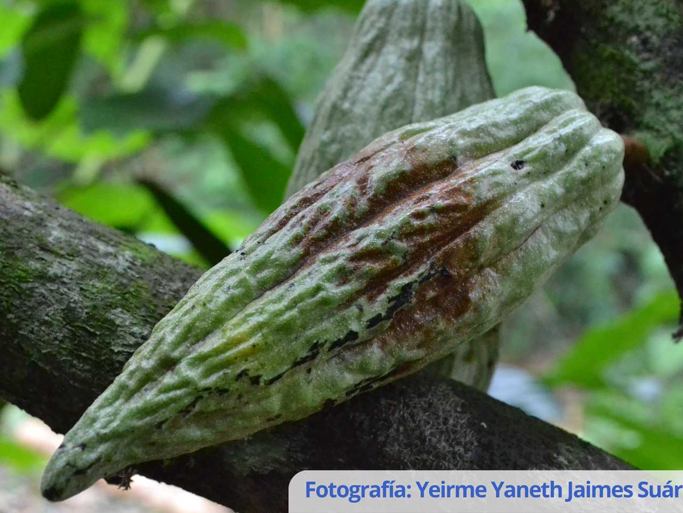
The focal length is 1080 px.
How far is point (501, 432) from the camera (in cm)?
34.6
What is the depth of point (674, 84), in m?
0.387
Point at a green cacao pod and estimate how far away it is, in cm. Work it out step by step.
Pixel: (361, 282)
Opposite edges: (43, 477), (611, 131)
Size in the image = sqrt((611 - 43)^2 + (477 - 131)^2) = 665 px
True size ≈ 20.0 cm
Depth = focal length * true size / size in the image = 1080 * 20.0 / 665 = 32.5 cm
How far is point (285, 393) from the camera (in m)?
0.314
